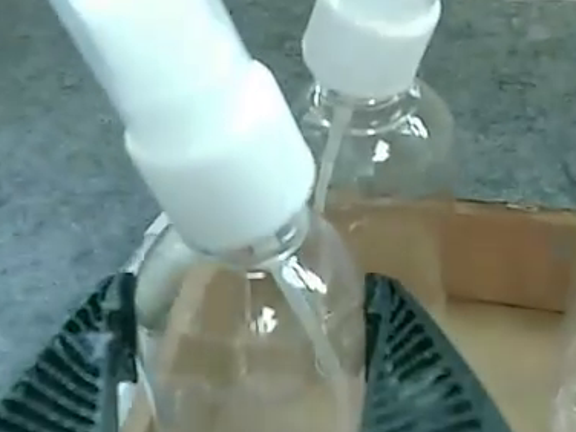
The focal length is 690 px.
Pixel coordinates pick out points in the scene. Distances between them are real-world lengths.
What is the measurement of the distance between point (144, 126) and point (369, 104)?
0.056 meters

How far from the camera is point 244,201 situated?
0.097 m

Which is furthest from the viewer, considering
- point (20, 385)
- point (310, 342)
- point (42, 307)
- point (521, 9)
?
point (521, 9)

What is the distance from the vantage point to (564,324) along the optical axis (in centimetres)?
20.8

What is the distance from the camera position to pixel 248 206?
0.322ft

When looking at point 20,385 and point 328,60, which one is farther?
point 328,60

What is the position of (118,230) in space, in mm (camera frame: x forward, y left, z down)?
(254, 62, 5)

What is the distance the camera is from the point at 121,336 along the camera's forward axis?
10.9 cm

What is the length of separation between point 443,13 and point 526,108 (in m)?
0.078

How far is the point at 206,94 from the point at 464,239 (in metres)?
0.130

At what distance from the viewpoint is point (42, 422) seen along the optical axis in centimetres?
8.9

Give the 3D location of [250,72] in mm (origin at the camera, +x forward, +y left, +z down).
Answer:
(93, 5, -20)

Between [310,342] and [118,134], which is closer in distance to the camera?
[310,342]

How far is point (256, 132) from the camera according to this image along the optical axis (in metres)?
0.094

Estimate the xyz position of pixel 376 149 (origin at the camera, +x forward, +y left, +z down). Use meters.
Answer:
(0.142, -0.018, -0.014)

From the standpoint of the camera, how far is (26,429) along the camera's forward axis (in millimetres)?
87

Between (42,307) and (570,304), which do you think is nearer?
(570,304)

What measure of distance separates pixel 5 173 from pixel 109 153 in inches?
1.70

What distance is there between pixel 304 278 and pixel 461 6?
0.844 feet

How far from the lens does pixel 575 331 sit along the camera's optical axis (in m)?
0.204

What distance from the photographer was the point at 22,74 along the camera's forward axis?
330mm

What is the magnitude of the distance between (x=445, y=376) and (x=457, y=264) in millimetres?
112

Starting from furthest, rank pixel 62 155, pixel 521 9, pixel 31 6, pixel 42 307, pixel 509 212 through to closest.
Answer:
pixel 31 6
pixel 521 9
pixel 62 155
pixel 42 307
pixel 509 212
